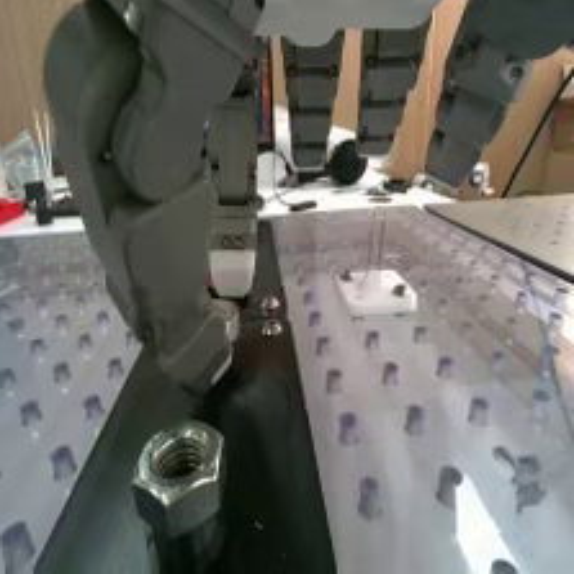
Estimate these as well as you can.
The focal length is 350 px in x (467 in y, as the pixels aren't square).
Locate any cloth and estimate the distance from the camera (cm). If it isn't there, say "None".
None

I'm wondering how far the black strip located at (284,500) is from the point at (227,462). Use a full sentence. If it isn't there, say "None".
The estimated distance from the black strip located at (284,500) to the point at (227,462) is 2.0 cm.

